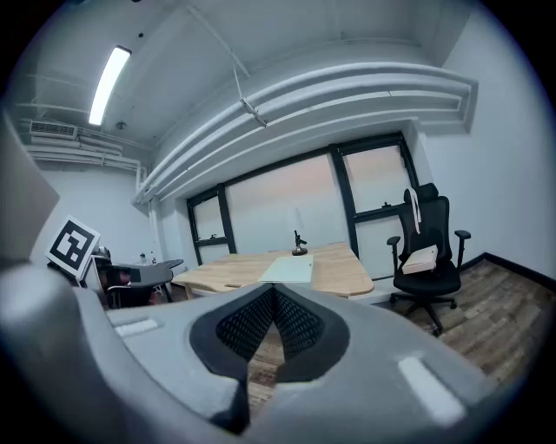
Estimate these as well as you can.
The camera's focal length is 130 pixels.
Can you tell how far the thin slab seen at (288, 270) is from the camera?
62.0 centimetres
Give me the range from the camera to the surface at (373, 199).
125.0 centimetres
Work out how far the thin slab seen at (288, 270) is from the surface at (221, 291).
38.2 centimetres
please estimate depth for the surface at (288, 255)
107.4 centimetres
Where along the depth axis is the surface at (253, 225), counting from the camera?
181.2 centimetres
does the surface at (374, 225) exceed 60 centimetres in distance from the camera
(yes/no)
yes
